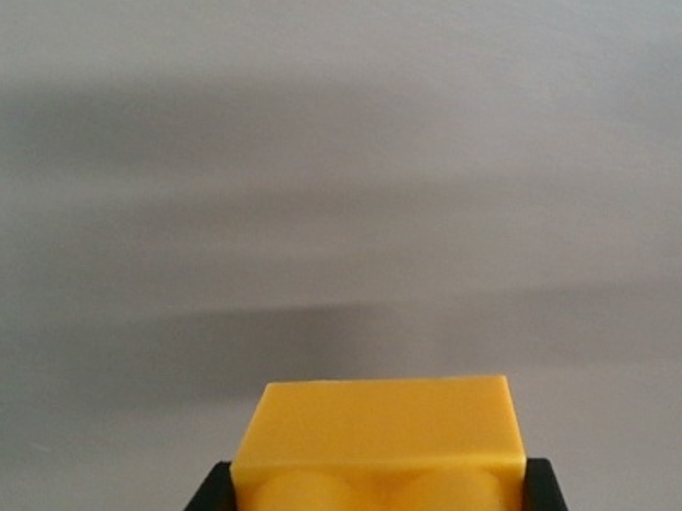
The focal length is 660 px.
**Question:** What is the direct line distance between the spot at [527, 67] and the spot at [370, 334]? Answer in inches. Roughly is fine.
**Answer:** 5

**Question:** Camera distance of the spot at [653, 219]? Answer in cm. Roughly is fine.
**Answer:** 25

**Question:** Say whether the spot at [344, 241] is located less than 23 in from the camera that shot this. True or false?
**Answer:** True

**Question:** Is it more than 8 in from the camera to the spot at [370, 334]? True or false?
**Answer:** True

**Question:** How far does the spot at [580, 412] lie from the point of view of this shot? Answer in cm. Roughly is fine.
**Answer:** 27

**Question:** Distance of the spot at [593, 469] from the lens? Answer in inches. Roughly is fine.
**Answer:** 11

